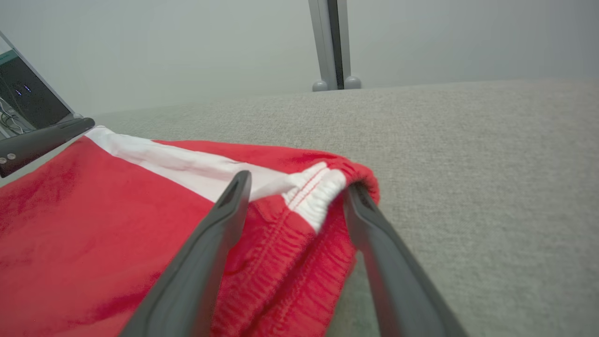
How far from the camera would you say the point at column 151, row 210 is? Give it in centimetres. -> 16
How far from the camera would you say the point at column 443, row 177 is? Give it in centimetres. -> 14
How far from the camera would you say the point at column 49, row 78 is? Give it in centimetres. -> 75
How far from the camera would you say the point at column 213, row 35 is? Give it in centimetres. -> 53
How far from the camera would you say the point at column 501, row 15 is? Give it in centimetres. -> 39
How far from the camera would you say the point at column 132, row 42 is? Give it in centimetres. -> 59
